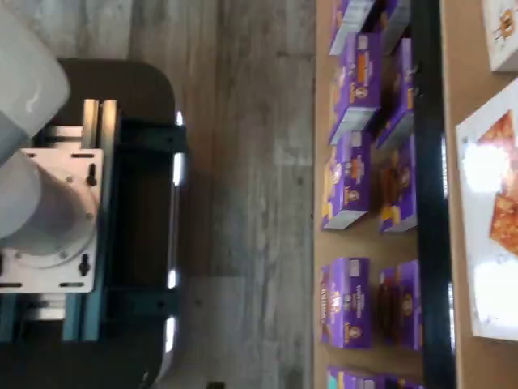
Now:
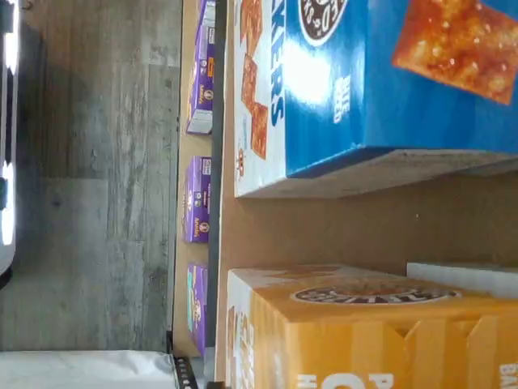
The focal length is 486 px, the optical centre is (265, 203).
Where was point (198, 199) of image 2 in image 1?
[347, 302]
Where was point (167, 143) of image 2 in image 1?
[299, 239]
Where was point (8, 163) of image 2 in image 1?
[171, 270]
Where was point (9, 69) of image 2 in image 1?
[174, 184]
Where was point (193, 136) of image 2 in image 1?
[329, 232]
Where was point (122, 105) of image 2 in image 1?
[257, 205]
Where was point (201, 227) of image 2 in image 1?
[352, 332]
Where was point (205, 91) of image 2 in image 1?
[350, 192]
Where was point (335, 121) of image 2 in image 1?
out of view
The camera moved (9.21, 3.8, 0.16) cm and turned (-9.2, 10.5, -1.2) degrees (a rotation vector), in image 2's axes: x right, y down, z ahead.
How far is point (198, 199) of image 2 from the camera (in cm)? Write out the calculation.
In image 1: (347, 302)
Lens distortion: small
With the camera's turn undone = (347, 302) rotated by (9.2, -10.5, 1.2) degrees = (255, 222)
Parallax in x = 255 − 198 = 57 px
Pixels from centre = 255 − 265 = -10 px
Depth = (focal length × move right − pixels from centre × move ahead) ÷ parallax = (486 × 9.21 − (-10) × 0.16) ÷ 57 = (4476.06 − (-1.6)) ÷ 57 = 4477.66 ÷ 57 = 78.6 cm
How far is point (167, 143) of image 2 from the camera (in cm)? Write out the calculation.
In image 1: (299, 239)
Lens distortion: small
With the camera's turn undone = (299, 239) rotated by (9.2, -10.5, 1.2) degrees = (210, 160)
Parallax in x = 210 − 167 = 43 px
Pixels from centre = 210 − 265 = -55 px
Depth = (focal length × move right − pixels from centre × move ahead) ÷ parallax = (486 × 9.21 − (-55) × 0.16) ÷ 43 = (4476.06 − (-8.8)) ÷ 43 = 4484.86 ÷ 43 = 104.3 cm
